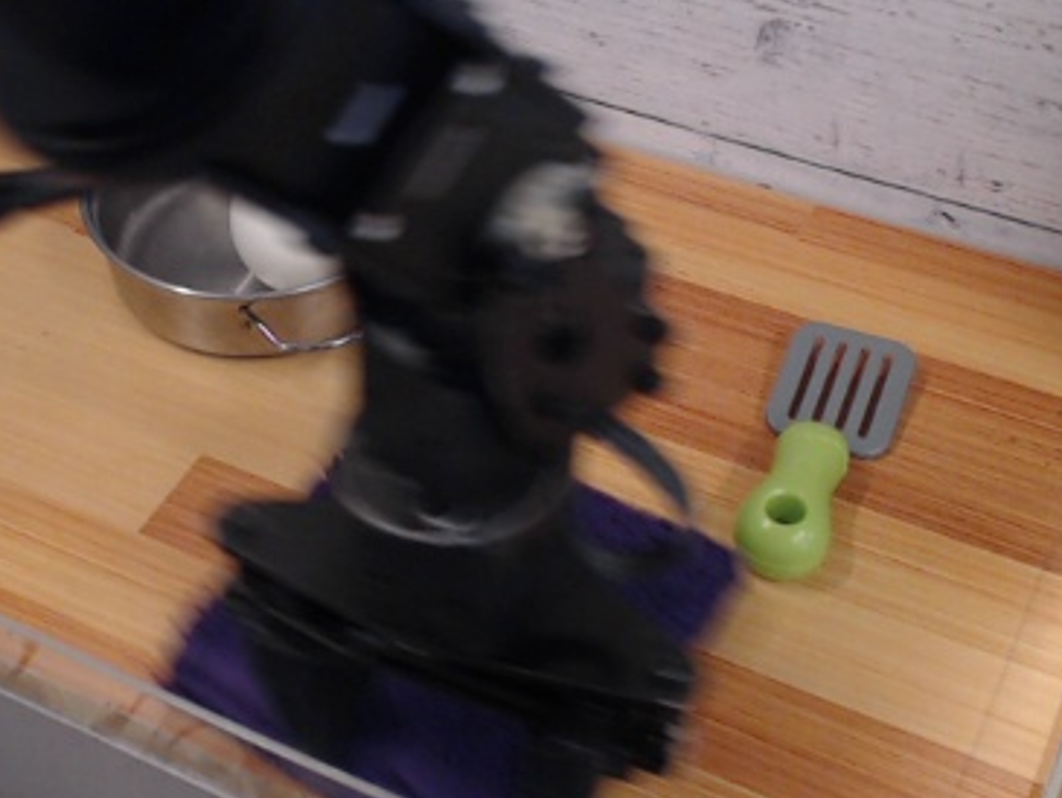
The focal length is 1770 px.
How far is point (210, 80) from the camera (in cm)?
18.4
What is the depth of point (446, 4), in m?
0.22
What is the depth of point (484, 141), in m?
0.23
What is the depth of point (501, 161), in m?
0.24
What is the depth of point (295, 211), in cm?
22.0
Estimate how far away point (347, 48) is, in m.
0.21
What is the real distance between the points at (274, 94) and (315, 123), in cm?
1.0
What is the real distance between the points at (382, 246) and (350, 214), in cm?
0.8
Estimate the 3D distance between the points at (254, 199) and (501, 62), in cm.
3.8
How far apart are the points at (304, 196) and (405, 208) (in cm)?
1.3
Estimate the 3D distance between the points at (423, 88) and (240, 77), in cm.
4.6
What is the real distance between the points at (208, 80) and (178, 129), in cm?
0.6
